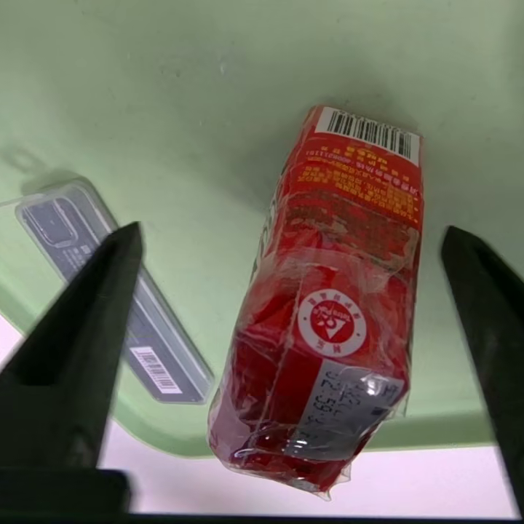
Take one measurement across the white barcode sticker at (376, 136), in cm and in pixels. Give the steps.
True span ≈ 2.8 cm
Endpoints: (319, 117), (419, 150)
Span in pixels = sqrt((419 - 319)^2 + (150 - 117)^2) = 105 px
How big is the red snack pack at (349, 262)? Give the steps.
True span ≈ 9.0 cm
Endpoints: (284, 482), (390, 126)
Span in pixels = sqrt((390 - 284)^2 + (482 - 126)^2) = 371 px
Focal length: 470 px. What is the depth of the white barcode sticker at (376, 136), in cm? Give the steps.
Depth = focal length * true span / span in pixels = 470 * 2.8 / 105 = 12.5 cm
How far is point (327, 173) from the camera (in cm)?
10.6
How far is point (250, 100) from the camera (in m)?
0.148
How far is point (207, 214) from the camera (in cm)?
18.2
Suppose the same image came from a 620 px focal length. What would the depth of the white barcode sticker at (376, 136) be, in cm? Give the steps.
Depth = focal length * true span / span in pixels = 620 * 2.8 / 105 = 16.5 cm
